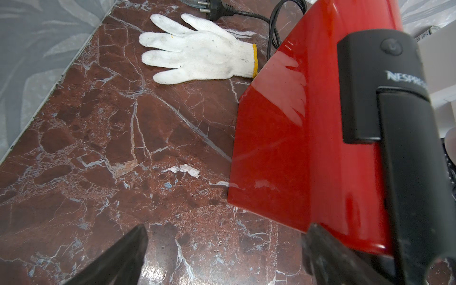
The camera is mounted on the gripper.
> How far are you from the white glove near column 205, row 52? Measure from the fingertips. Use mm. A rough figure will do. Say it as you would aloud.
two hundred eighty-six millimetres
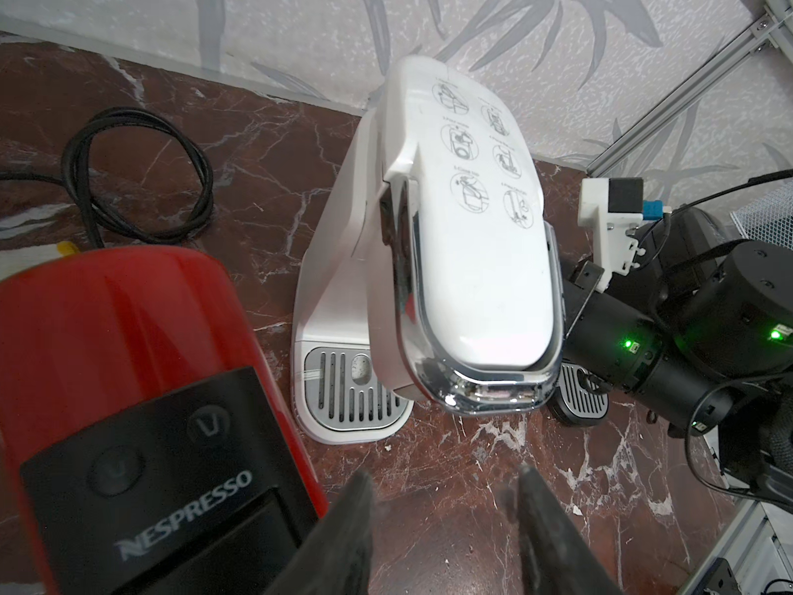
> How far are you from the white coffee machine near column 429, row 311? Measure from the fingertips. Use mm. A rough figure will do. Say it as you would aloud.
sixty-four millimetres
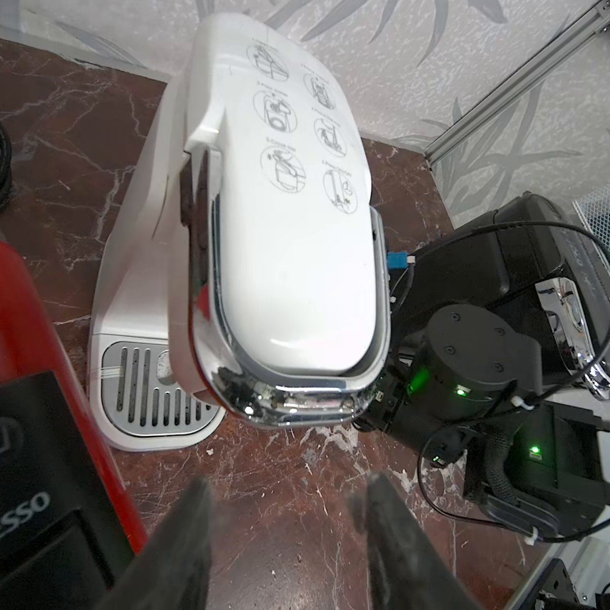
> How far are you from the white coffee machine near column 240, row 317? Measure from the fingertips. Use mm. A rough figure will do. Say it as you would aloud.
fifty-eight millimetres
